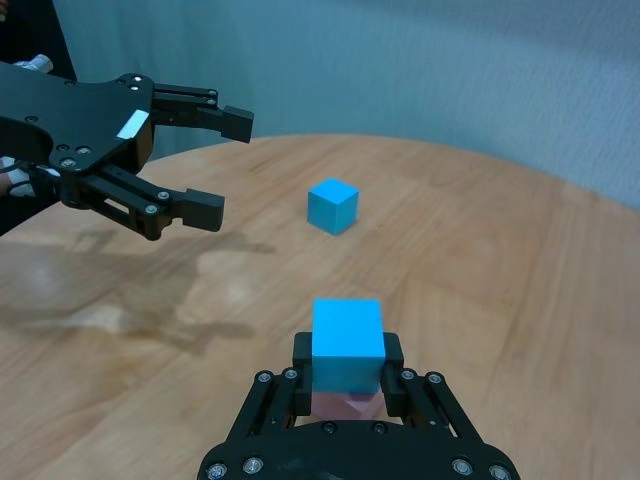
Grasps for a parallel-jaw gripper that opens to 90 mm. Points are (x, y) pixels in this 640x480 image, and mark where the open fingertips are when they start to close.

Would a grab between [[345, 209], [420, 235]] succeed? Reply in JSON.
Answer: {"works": false, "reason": "finger_hits_object"}

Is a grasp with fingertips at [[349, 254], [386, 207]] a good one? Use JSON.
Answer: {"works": false, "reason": "misses"}

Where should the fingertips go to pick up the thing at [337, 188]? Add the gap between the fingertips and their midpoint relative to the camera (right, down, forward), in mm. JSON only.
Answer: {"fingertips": [[301, 200], [369, 227]], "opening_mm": 67, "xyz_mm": [12, -24, 332]}

